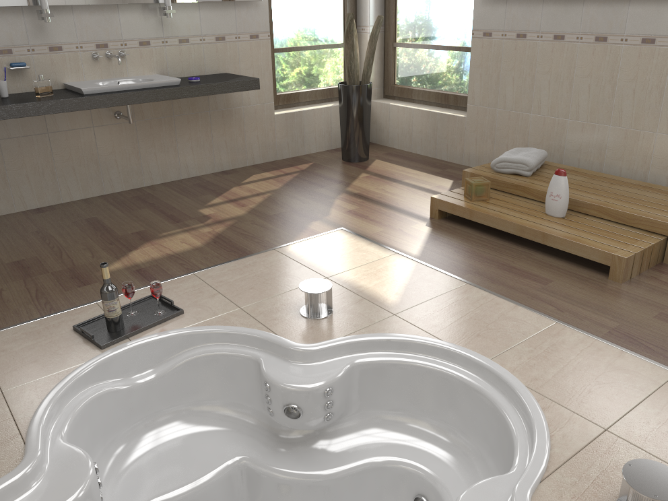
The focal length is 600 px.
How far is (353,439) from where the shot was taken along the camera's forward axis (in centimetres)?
248

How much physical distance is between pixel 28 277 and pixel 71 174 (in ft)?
4.38

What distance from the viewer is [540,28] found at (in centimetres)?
413

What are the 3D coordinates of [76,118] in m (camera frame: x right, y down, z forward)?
(-1.79, -0.92, 4.14)

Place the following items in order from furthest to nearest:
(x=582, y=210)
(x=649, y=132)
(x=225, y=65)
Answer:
1. (x=225, y=65)
2. (x=649, y=132)
3. (x=582, y=210)

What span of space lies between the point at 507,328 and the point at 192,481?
55.8 inches

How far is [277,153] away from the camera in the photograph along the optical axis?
5256mm

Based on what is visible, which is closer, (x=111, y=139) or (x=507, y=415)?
(x=507, y=415)

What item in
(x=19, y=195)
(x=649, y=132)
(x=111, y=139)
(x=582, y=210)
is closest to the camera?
(x=582, y=210)

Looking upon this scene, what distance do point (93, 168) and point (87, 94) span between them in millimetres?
710

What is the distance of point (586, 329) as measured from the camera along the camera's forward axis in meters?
2.52

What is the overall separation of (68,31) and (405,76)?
289 centimetres

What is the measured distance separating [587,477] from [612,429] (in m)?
0.26

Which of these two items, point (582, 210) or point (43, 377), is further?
point (582, 210)

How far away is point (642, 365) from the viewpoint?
7.45ft

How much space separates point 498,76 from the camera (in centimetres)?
450

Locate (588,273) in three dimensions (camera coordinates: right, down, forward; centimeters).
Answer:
(129, 12, 302)

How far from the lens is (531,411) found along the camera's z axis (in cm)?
201

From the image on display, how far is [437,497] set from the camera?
2.26m

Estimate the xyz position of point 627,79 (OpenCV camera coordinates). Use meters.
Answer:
(1.85, -1.08, 3.75)

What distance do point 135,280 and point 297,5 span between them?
317 cm

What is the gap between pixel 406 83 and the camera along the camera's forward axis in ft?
18.2
